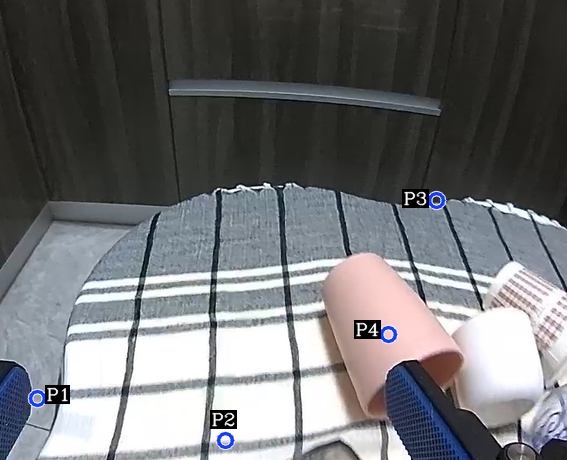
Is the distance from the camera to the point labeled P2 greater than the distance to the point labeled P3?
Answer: no
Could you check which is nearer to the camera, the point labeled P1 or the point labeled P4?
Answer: the point labeled P4
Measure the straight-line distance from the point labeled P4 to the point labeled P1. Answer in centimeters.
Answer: 77.7 centimetres
